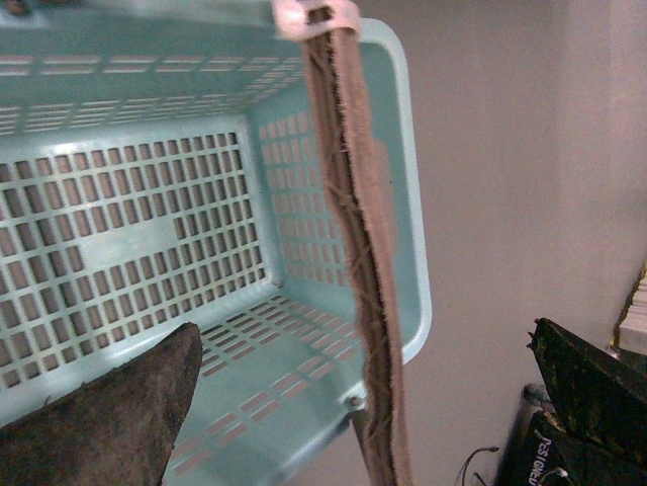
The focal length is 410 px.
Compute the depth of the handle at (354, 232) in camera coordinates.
Approx. 12.6 centimeters

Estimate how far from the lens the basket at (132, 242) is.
Approx. 37.3 centimeters

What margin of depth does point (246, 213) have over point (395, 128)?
Approx. 11.2 centimeters

